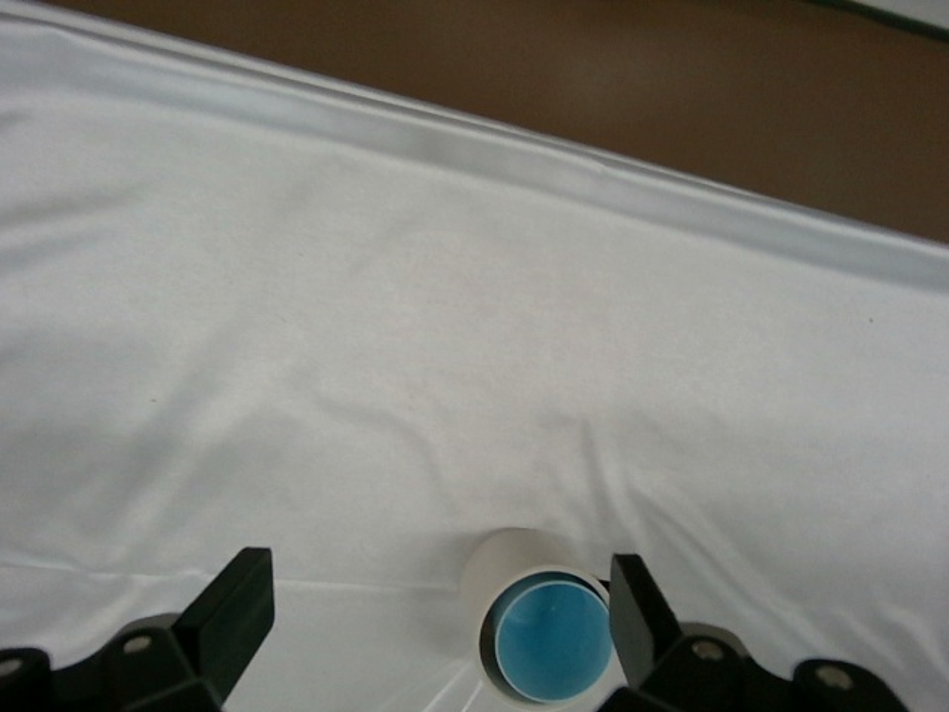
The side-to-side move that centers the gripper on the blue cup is 59 mm to the right.
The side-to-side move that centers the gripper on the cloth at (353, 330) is 80 mm to the left.
